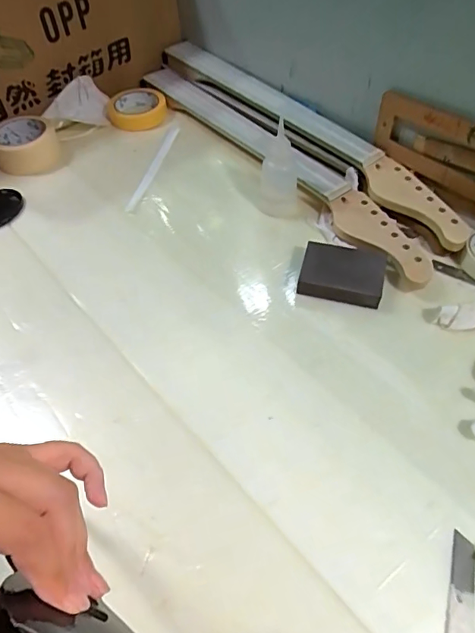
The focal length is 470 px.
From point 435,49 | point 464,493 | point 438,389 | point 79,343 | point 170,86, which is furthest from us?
point 435,49

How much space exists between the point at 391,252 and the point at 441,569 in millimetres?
344

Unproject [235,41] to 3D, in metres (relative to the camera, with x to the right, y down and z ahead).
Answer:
(-0.004, -0.561, 0.947)

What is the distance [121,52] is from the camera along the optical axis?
81.9cm

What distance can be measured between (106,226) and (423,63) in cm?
95.1

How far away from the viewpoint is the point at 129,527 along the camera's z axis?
0.417 m

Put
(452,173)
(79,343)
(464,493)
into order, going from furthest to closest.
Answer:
(452,173) > (79,343) > (464,493)

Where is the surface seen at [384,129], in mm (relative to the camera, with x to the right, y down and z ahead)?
(204, -261, 651)

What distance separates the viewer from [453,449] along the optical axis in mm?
451

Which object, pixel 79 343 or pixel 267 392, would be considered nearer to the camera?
pixel 267 392

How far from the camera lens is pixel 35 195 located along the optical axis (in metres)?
0.705

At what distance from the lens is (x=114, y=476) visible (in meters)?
0.447

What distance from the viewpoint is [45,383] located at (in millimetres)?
515

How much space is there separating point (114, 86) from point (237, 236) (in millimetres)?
466

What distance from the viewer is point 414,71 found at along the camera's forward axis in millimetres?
1176

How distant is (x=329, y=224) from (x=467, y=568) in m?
0.415

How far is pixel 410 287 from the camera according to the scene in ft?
1.877

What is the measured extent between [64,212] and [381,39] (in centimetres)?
85.9

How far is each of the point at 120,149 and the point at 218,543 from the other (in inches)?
25.09

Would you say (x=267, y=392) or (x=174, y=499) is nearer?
(x=174, y=499)

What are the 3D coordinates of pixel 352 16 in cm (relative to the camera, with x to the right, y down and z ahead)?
(24.9, -65.1, 101.1)

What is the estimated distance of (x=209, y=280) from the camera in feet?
1.998

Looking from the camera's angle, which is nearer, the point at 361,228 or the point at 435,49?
the point at 361,228
